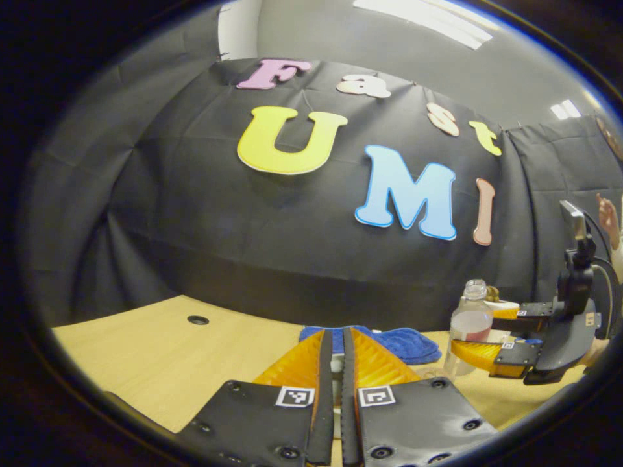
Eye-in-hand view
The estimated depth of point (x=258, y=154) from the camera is 630 mm.
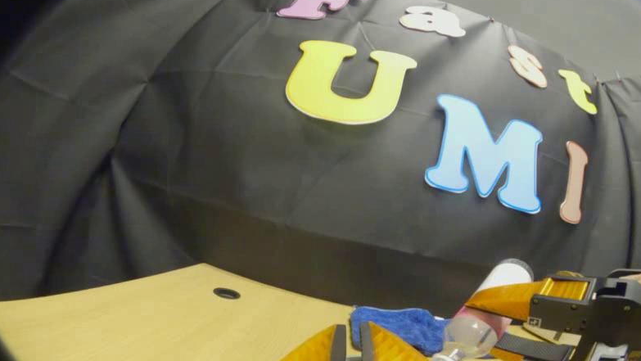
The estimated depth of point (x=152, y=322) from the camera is 273 mm.
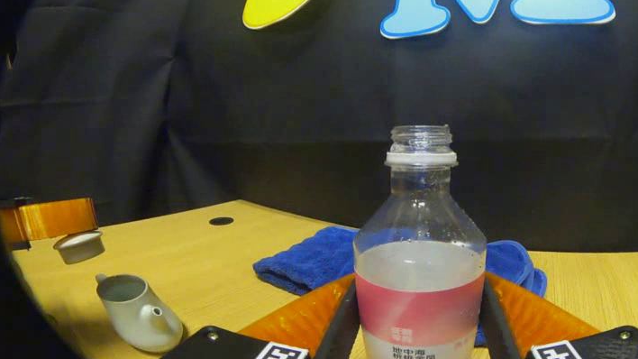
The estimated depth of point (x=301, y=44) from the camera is 478 mm.
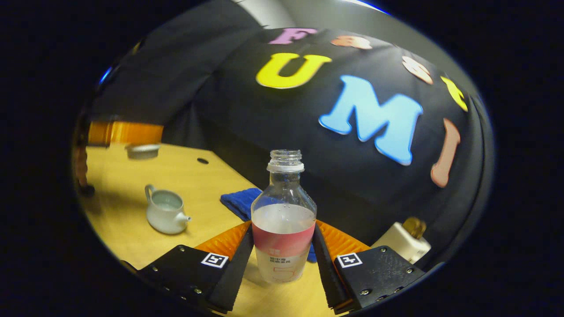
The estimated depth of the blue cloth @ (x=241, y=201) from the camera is 375 mm.
